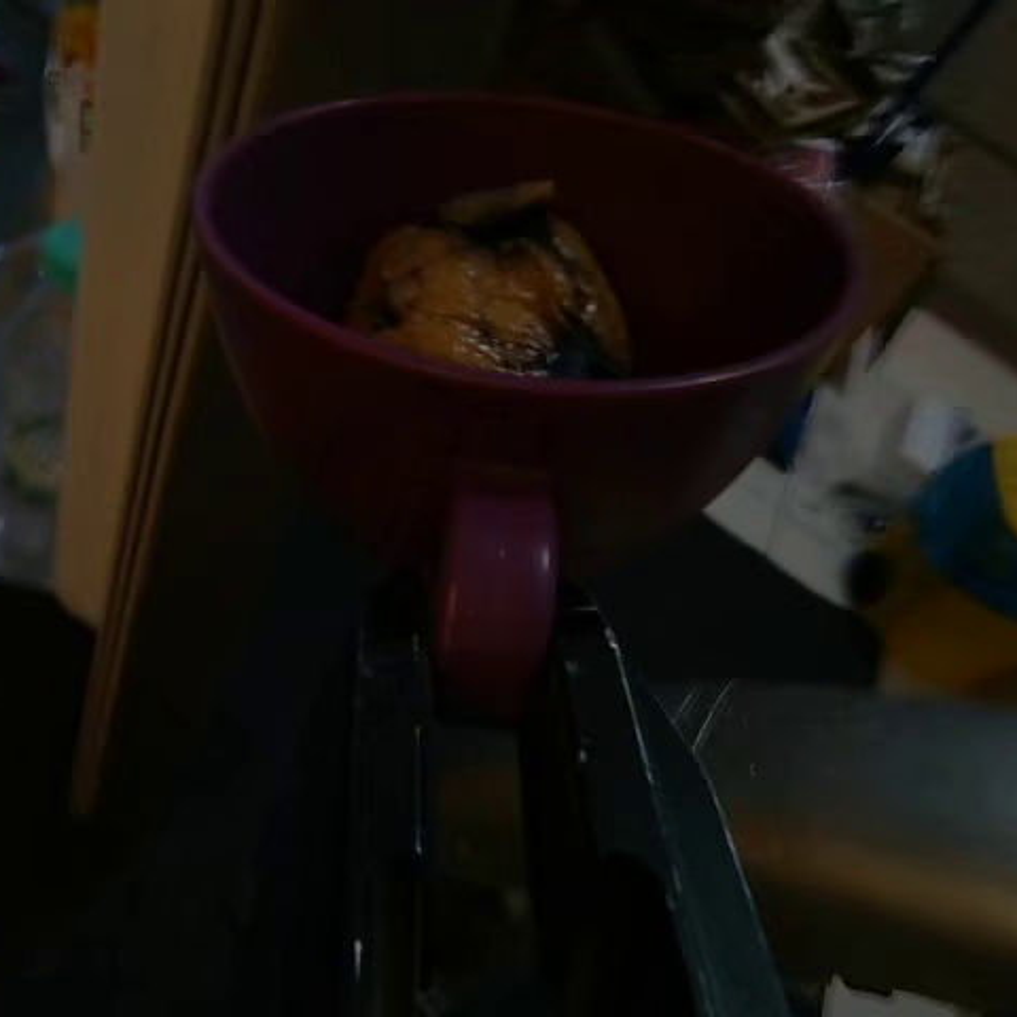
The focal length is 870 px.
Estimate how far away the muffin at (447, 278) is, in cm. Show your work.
True size ≈ 4.3 cm
Endpoints: (361, 278), (607, 278)
Apparent size = 607 - 361 = 246 px
Distance from the camera = focal length · true size / apparent size = 870 · 4.3 / 246 = 15.2 cm
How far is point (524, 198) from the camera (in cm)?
15.5
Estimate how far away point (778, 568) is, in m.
1.02
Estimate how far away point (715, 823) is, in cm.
7.1
